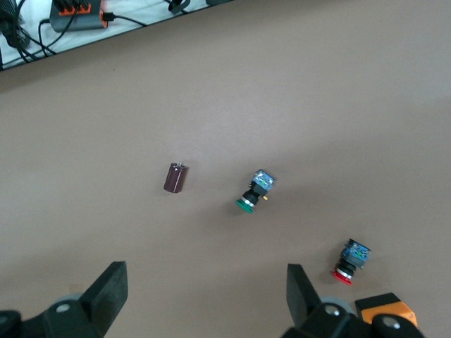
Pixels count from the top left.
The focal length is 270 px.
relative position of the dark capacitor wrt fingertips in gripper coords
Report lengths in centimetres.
Left by 7.7 centimetres, up by 1.7 centimetres and forward by 34.3 centimetres.

